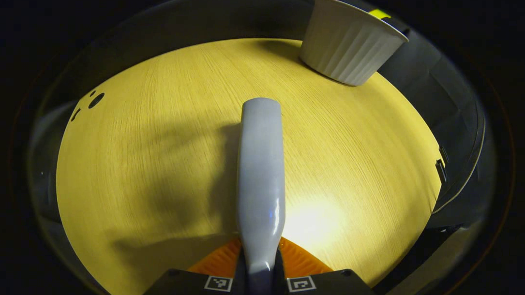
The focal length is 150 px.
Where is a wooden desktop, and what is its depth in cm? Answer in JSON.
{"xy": [144, 161], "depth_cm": 13.0}
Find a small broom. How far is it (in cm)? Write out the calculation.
Location: (262, 177)
Edge pixels: (238, 219), (285, 219)
Size in pixels = 285 − 238 = 47 px
Actual size ≈ 2.8 cm
Distance = focal length × actual size / size in pixels = 150 × 2.8 / 47 = 8.9 cm
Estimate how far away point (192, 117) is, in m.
0.151
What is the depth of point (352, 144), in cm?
17.0
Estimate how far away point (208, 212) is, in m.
0.126
